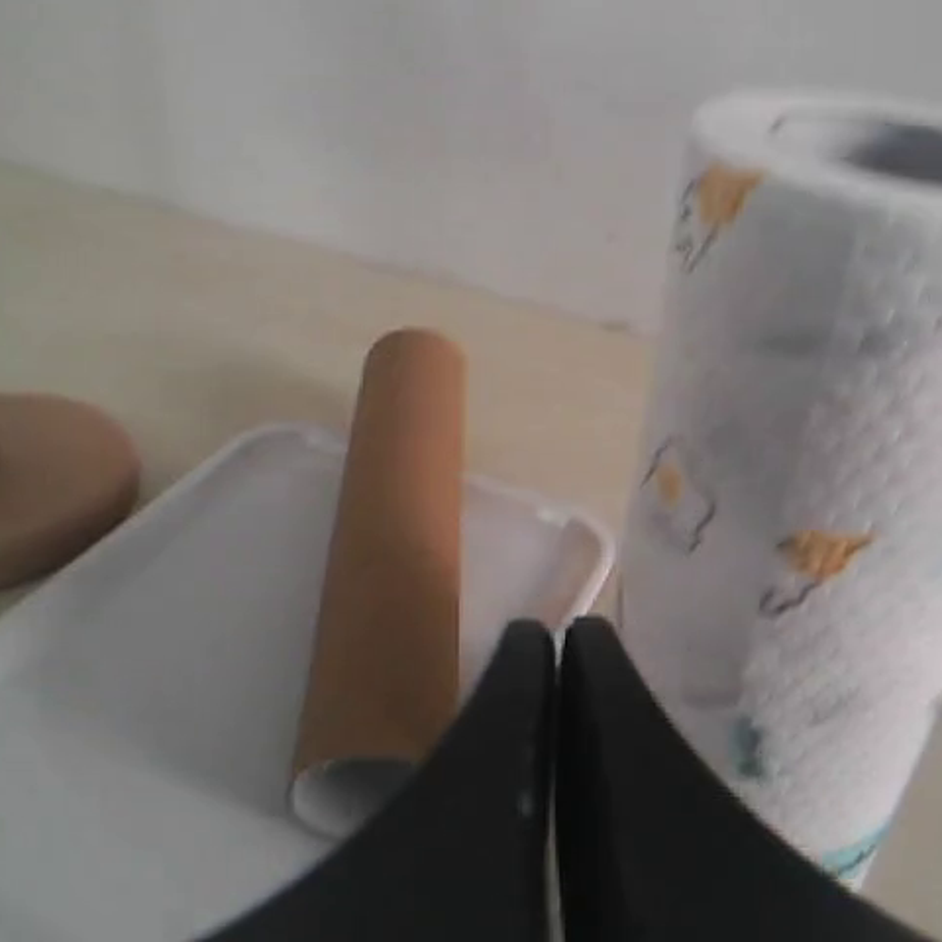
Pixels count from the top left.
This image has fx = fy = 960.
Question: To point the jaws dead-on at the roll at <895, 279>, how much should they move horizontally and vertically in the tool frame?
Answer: Right: 2.1 inches, up: 1.6 inches

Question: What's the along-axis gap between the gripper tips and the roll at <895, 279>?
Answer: Approximately 1.9 inches

